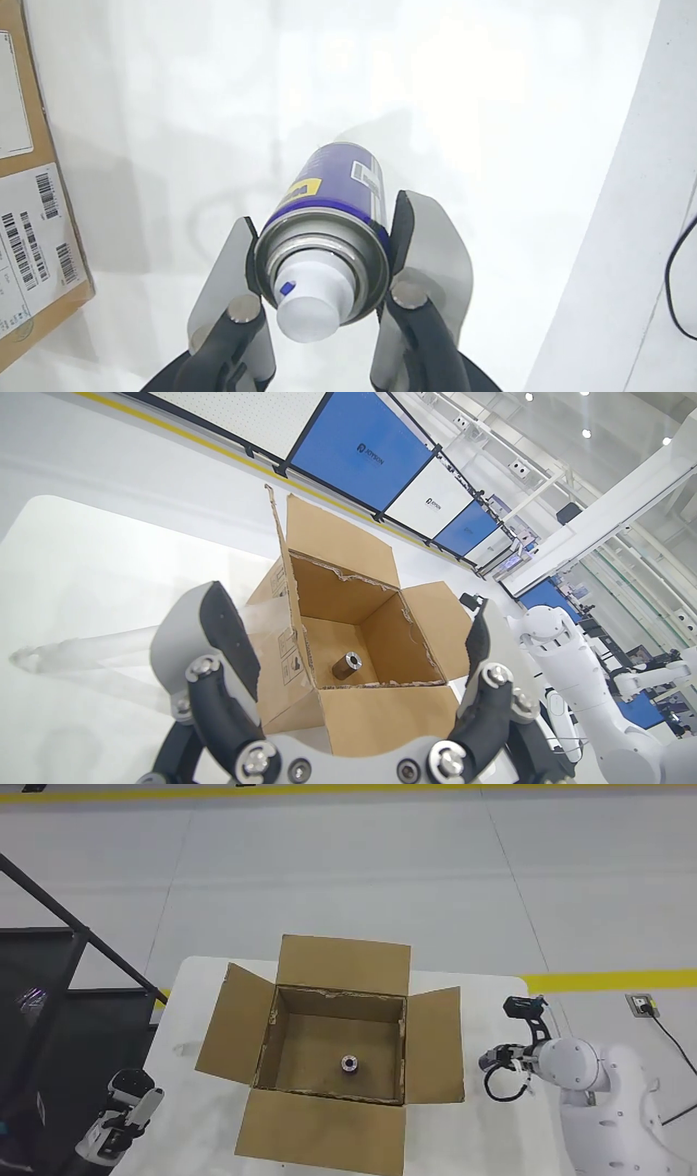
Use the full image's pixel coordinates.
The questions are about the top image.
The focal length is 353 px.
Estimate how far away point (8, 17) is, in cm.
19.6
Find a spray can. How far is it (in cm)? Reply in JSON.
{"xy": [338, 183], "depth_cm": 11.9}
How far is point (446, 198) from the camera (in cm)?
20.7
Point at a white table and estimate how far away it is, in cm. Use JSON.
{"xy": [391, 3], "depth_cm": 17.3}
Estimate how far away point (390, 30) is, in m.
0.18
